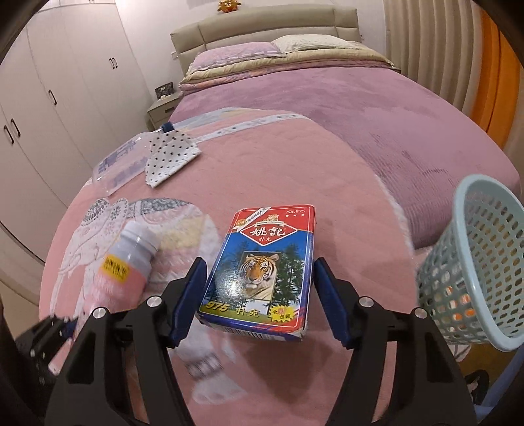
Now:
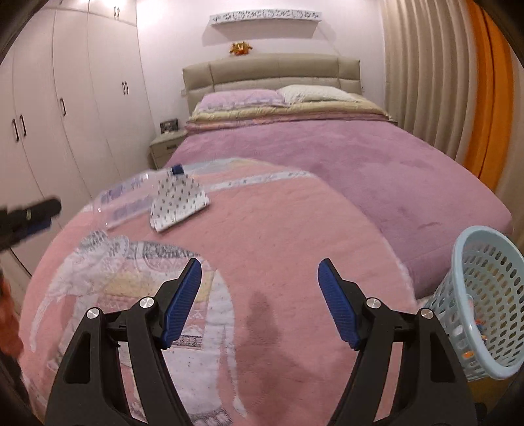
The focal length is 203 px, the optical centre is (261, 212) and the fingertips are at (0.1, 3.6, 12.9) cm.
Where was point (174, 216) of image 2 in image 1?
[167, 170]
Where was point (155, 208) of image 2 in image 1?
[149, 166]
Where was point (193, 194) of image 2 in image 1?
[184, 147]
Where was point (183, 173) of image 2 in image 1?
[173, 129]
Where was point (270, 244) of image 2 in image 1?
[258, 185]
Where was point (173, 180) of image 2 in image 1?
[164, 137]
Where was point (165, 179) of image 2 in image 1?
[156, 137]
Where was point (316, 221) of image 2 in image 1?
[305, 160]
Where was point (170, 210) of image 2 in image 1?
[163, 165]
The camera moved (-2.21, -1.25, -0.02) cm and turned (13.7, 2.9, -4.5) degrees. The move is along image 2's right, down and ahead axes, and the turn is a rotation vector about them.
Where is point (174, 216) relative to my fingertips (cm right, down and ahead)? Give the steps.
In image 1: (167, 170)
Lens distortion: too large to triangulate
Depth ≈ 25.7 cm
Right of the camera ≈ -11.8 cm
Down from the camera ≈ 0.5 cm
From the fingertips = (right, down, depth) - fingertips = (-11.8, 0.5, 25.7) - (0.1, 3.6, 12.9) = (-11.9, -3.1, 12.8) cm
Is that point where the fingertips would close? no
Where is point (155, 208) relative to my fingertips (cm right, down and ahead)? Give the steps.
In image 1: (149, 166)
Lens distortion: too large to triangulate
Depth ≈ 26.5 cm
Right of the camera ≈ -15.4 cm
Down from the camera ≈ -0.6 cm
From the fingertips = (right, down, depth) - fingertips = (-15.4, -0.6, 26.5) - (0.1, 3.6, 12.9) = (-15.5, -4.2, 13.6) cm
Is that point where the fingertips would close? no
